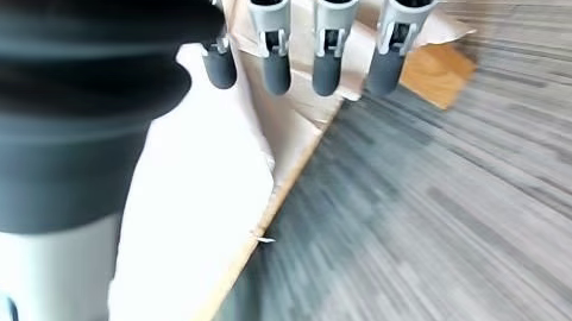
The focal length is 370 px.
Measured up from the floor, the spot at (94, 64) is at 0.584 m.
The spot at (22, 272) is 0.581 m above the floor.
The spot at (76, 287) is 0.566 m above the floor.
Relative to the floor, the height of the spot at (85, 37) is 0.586 m.
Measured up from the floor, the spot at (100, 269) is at 0.562 m.
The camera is 0.578 m above the floor.
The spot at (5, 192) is 0.589 m above the floor.
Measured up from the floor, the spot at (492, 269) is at 0.000 m.
